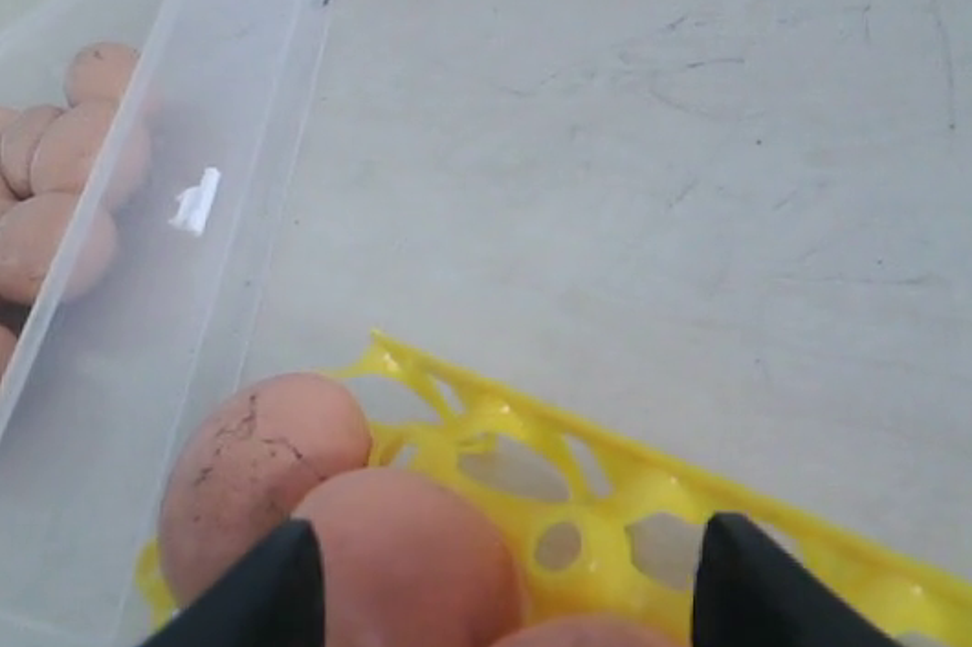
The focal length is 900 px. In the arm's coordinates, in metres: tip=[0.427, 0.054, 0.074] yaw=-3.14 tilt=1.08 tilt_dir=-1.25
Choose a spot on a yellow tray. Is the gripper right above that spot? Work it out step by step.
Yellow tray: pixel (877, 583)
Spot straight below the gripper: (590, 641)
Gap right in the picture ≈ 0.038 m
Gap up in the picture ≈ 0.020 m
Picture right, in the arm's axes = (cos(yaw), sin(yaw)) = (cos(-3.14), sin(-3.14)) = (-1.000, -0.002)
Picture up, in the arm's axes = (-sin(yaw), cos(yaw)) = (0.002, -1.000)
Move = gap right * picture right + gap up * picture up = 0.038 * (-1.000, -0.002) + 0.020 * (0.002, -1.000) = (-0.038, -0.020) m
New position = tip + move = (0.427, 0.054) + (-0.038, -0.020) = (0.389, 0.034) m
Length of the move = sqrt((-0.038)^2 + (-0.020)^2) = 0.043 m
Lined up (within 0.02 m)? 0.043 >= 0.02, so no
